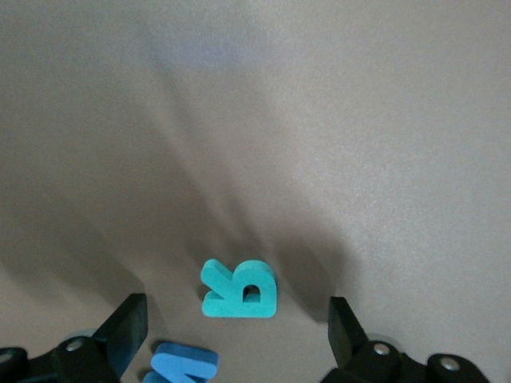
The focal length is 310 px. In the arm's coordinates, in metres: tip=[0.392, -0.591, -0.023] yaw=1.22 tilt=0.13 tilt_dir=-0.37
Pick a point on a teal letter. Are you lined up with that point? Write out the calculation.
Teal letter: at (239, 289)
Going straight down, the gripper lands at: (238, 311)
Offset right in the picture ≈ 0.002 m
Offset up in the picture ≈ 0.025 m
Picture right, in the arm's axes = (cos(yaw), sin(yaw)) = (cos(1.22), sin(1.22)) = (0.344, 0.939)
Picture up, in the arm's axes = (-sin(yaw), cos(yaw)) = (-0.939, 0.344)
Move = offset right · picture right + offset up · picture up = 0.002 · (0.344, 0.939) + 0.025 · (-0.939, 0.344) = (-0.023, 0.010) m
New position = tip + move = (0.392, -0.591) + (-0.023, 0.010) = (0.369, -0.581) m
Distance to move = √((-0.023)² + 0.010²) = 0.025 m
Lined up (within 0.02 m)? 0.025 ≥ 0.02, so no
